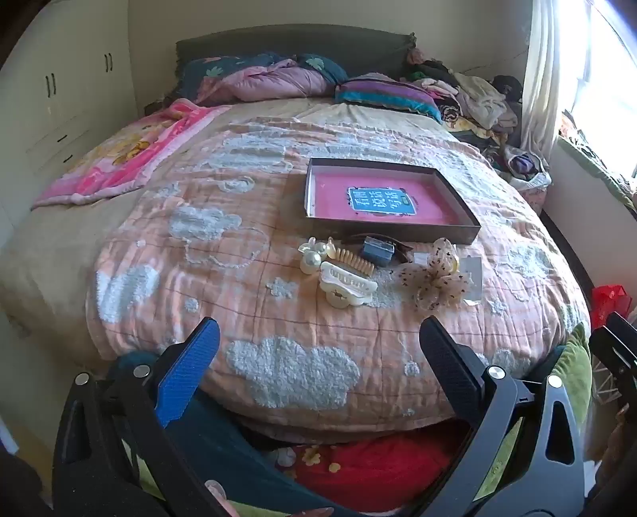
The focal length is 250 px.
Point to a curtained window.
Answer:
(597, 80)

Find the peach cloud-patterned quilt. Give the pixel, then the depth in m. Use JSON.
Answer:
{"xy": [278, 318], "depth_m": 0.284}

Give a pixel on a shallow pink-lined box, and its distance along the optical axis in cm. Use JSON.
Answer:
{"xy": [382, 198], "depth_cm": 45.5}

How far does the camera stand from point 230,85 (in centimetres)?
107.0

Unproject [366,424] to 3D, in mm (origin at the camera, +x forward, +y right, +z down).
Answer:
(251, 62, 217)

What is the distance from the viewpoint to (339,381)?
24.8 centimetres

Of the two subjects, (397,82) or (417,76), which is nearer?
(397,82)

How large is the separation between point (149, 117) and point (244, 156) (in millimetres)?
1213

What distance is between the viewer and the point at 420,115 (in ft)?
3.716

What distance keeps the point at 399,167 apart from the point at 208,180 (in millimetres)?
437

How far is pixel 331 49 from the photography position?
1.535 m

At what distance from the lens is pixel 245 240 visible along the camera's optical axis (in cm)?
36.2

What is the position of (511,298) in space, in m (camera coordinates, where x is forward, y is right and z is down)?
(0.304, 0.317, 0.073)

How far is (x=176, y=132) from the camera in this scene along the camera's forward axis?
0.764 m

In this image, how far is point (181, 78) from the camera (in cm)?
111.5

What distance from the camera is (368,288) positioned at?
11.70 inches

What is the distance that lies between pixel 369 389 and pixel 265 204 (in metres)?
0.346

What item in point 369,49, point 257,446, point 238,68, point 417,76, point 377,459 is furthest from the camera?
point 369,49

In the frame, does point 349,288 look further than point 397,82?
No

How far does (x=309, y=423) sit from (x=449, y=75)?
2.297 meters
